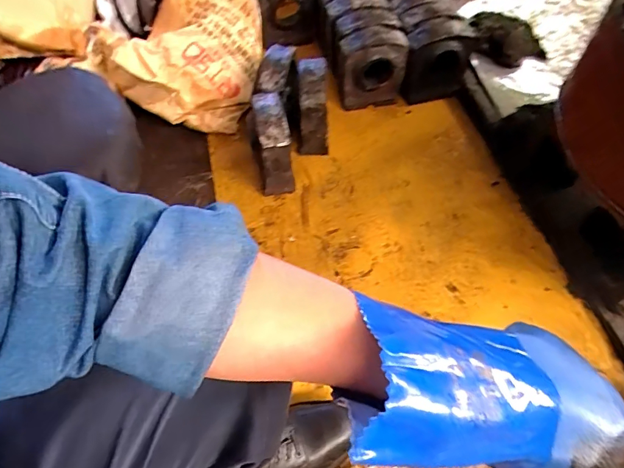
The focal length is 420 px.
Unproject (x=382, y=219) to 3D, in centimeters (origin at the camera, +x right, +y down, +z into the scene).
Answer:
(14.9, -3.1, 88.0)

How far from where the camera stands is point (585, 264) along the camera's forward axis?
76.0 cm

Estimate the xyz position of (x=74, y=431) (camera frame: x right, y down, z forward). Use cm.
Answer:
(-16.4, 13.7, 29.0)

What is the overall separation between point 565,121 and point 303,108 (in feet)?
1.572

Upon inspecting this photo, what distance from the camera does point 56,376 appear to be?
0.222 m

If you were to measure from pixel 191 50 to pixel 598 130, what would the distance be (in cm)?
80.1

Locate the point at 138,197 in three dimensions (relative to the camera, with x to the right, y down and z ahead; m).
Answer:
(-0.103, -0.022, 0.248)

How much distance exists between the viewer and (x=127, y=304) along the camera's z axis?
220mm

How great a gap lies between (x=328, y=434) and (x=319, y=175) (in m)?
0.550

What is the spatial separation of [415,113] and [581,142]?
16.78 inches

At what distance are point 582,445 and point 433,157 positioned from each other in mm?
793

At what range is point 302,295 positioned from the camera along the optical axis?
25.2 cm

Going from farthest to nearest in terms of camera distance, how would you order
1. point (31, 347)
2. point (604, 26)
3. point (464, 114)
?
point (464, 114)
point (604, 26)
point (31, 347)

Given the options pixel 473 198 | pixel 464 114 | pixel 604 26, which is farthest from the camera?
pixel 464 114

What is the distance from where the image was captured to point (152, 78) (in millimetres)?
952

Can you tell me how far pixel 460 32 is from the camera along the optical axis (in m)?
0.907

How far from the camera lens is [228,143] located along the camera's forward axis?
103.4 centimetres

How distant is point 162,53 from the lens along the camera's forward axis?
92.9 centimetres

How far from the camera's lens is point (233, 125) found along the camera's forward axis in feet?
3.402

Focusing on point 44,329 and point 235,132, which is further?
point 235,132

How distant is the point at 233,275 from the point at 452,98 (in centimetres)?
95.5

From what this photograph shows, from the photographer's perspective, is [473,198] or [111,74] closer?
[473,198]

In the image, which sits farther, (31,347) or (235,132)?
(235,132)
